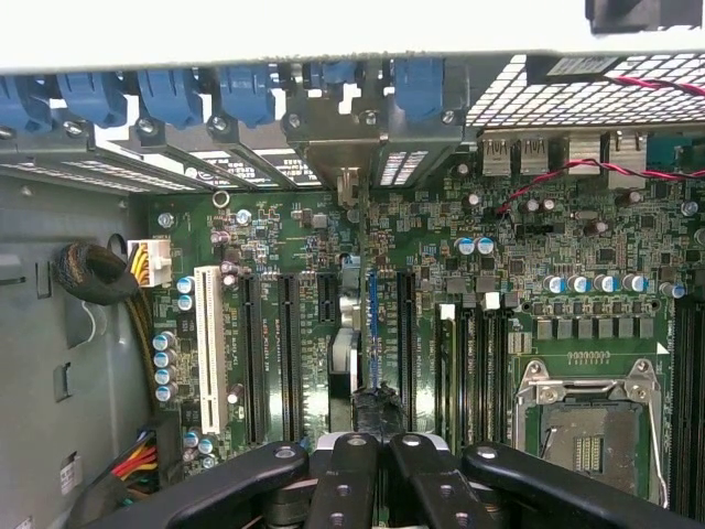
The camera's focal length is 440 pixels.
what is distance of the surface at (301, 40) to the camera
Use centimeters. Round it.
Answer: 8 centimeters
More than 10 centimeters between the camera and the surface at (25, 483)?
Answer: Yes
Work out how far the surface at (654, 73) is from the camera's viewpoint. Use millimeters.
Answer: 110 millimeters
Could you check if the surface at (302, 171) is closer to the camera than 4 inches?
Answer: No
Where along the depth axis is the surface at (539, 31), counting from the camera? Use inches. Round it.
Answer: 3 inches
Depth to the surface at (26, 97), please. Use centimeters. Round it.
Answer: 11 centimeters
